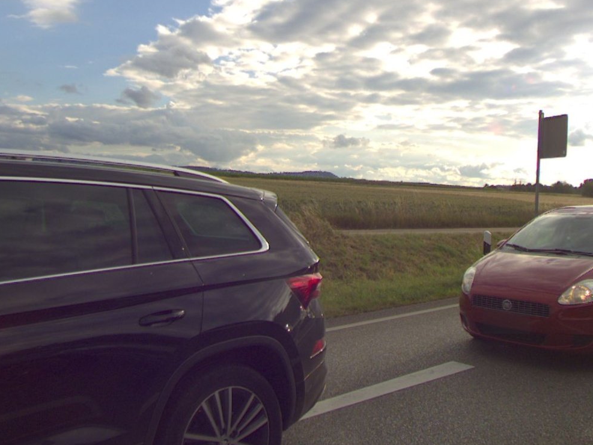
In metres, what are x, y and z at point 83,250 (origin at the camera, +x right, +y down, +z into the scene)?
(-0.95, 0.12, 2.62)

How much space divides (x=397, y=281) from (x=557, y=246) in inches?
214

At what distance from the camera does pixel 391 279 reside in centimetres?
1250

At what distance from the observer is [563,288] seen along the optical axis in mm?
5458

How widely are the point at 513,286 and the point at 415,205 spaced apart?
20034mm

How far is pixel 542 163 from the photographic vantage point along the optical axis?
15172mm

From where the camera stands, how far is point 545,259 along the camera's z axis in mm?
5999

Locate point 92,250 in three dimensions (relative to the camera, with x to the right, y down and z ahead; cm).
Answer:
(-89, 12, 257)

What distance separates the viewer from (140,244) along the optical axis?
2.58m

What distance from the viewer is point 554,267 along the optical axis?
5.79 meters

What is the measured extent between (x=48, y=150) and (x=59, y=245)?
488 mm

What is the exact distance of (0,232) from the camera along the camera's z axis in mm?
2190

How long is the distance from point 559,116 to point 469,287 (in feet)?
33.5

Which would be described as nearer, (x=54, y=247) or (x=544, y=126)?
(x=54, y=247)

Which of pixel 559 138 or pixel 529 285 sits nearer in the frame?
pixel 529 285

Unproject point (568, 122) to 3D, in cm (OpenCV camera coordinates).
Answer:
(653, -231, 1462)

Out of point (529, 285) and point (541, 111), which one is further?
point (541, 111)

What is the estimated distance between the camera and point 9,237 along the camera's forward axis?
225 cm

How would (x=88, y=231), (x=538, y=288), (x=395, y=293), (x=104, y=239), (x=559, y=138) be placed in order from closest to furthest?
(x=88, y=231) → (x=104, y=239) → (x=538, y=288) → (x=395, y=293) → (x=559, y=138)

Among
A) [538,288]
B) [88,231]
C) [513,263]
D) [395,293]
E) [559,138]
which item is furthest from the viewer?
[559,138]

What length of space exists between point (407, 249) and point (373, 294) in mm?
6118

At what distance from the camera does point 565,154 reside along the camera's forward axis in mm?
14716

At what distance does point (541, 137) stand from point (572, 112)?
2.99 ft
